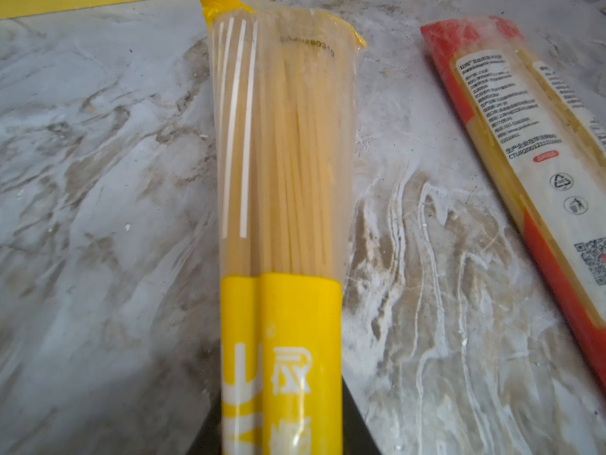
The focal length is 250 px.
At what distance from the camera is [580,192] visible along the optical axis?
164 millimetres

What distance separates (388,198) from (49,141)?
0.685 ft

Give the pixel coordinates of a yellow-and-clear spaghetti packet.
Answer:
[280,157]

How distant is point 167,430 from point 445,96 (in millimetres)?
287

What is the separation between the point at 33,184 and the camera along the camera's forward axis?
13.1 cm

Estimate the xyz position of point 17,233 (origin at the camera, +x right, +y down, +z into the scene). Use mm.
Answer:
(-143, 3, 119)

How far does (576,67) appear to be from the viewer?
28.9 centimetres

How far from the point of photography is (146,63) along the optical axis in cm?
18.4

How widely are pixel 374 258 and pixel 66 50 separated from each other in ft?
0.813

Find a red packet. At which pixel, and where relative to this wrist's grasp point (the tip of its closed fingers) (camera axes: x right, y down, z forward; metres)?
(544,157), offset (0.160, -0.096, 0.083)

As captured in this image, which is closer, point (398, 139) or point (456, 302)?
point (456, 302)

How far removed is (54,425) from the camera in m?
0.092

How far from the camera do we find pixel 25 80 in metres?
0.159

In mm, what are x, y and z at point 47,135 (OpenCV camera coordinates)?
(-152, -51, 145)

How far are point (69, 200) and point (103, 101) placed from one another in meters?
0.070

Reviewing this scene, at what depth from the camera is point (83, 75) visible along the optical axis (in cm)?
16.9

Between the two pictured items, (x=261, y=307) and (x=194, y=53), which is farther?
(x=194, y=53)

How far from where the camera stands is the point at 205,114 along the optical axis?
17.3cm

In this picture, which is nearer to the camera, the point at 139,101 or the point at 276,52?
the point at 276,52
